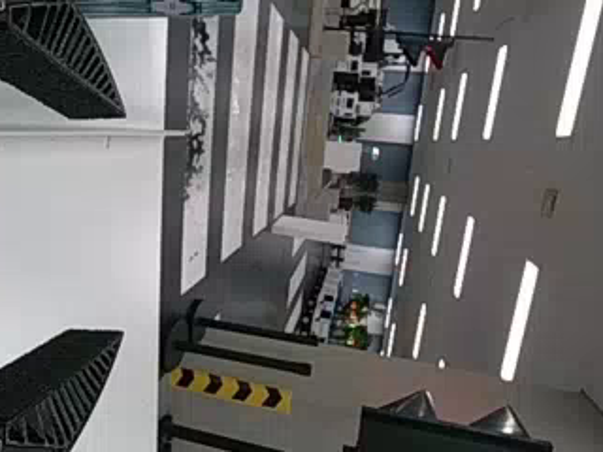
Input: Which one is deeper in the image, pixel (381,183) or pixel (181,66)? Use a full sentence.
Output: Of pixel (181,66) and pixel (381,183), the more remote from the camera is pixel (381,183).
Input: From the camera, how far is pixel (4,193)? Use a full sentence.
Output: Relative to the camera, pixel (4,193) sits at a depth of 1.1 ft.
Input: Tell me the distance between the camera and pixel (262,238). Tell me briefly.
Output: The picture puts pixel (262,238) at a depth of 15.4 ft.
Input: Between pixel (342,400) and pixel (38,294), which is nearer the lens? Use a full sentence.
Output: Weighing pixel (38,294) against pixel (342,400) for camera distance, the nearer is pixel (38,294).
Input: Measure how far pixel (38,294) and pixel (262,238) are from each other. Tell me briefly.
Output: As the crow flies, pixel (38,294) to pixel (262,238) is 14.1 ft.
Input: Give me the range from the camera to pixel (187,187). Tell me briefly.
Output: Looking through the camera, pixel (187,187) is about 8.1 ft away.
